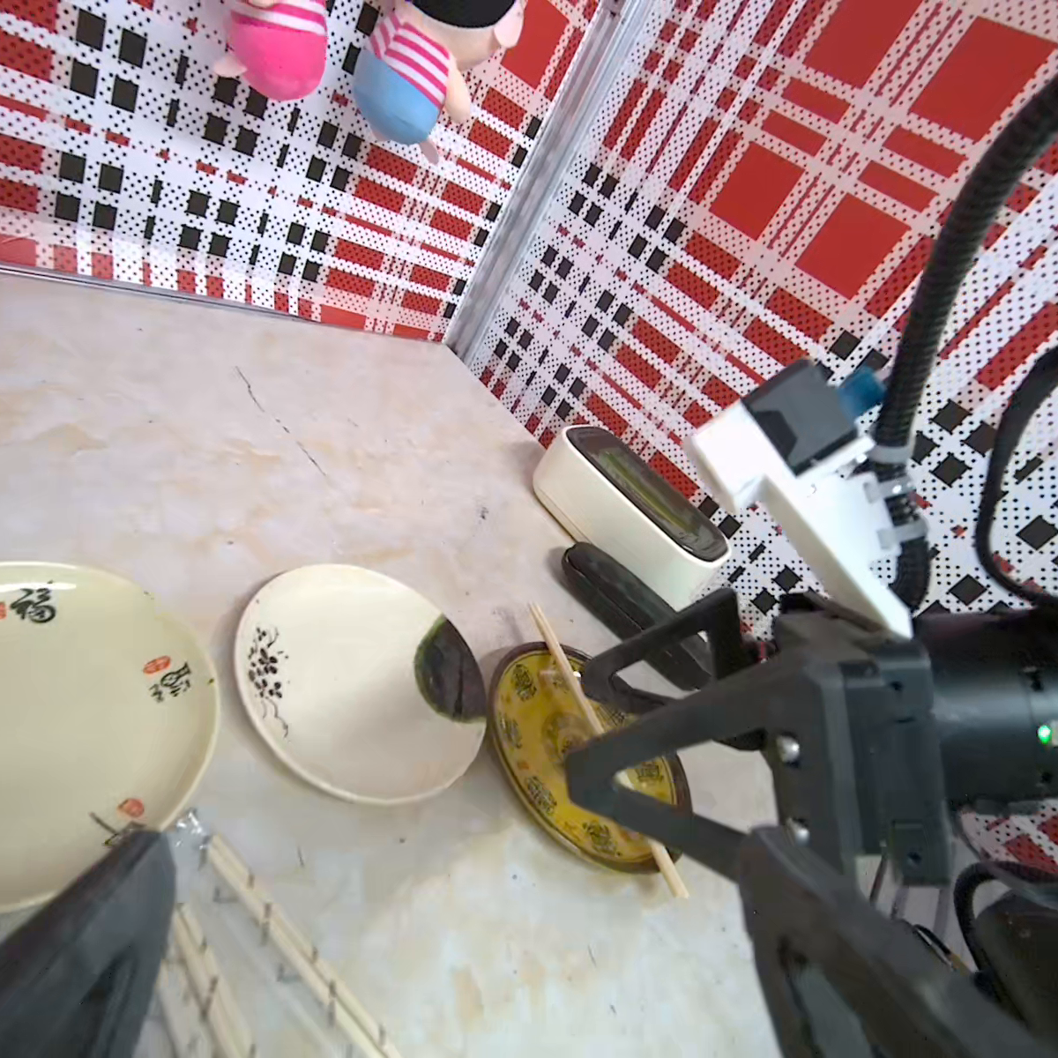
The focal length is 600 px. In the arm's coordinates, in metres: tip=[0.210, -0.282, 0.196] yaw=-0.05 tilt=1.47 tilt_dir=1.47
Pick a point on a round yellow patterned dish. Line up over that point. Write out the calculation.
Round yellow patterned dish: at (541, 789)
Going straight down, the gripper lands: below the picture
Offset right in the picture ~ 0.146 m
Offset up in the picture ~ 0.162 m
Picture right, in the arm's axes = (cos(yaw), sin(yaw)) = (cos(-0.05), sin(-0.05)) = (0.999, -0.050)
Picture up, in the arm's axes = (-sin(yaw), cos(yaw)) = (0.050, 0.999)
Move = offset right * picture right + offset up * picture up = 0.146 * (0.999, -0.050) + 0.162 * (0.050, 0.999) = (0.154, 0.155) m
New position = tip + move = (0.210, -0.282) + (0.154, 0.155) = (0.364, -0.127) m
Distance to move = sqrt(0.154**2 + 0.155**2) = 0.218 m
Lined up before the move (within 0.02 m)? 0.218 >= 0.02, so no
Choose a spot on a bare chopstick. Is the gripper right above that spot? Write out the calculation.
Bare chopstick: at (563, 664)
Going straight down, the gripper lands: below the picture
Offset right in the picture ~ 0.162 m
Offset up in the picture ~ 0.243 m
Picture right, in the arm's axes = (cos(yaw), sin(yaw)) = (cos(-0.05), sin(-0.05)) = (0.999, -0.050)
Picture up, in the arm's axes = (-sin(yaw), cos(yaw)) = (0.050, 0.999)
Move = offset right * picture right + offset up * picture up = 0.162 * (0.999, -0.050) + 0.243 * (0.050, 0.999) = (0.174, 0.235) m
New position = tip + move = (0.210, -0.282) + (0.174, 0.235) = (0.384, -0.047) m
Distance to move = sqrt(0.174**2 + 0.235**2) = 0.292 m
Lined up (within 0.02 m)? 0.292 >= 0.02, so no
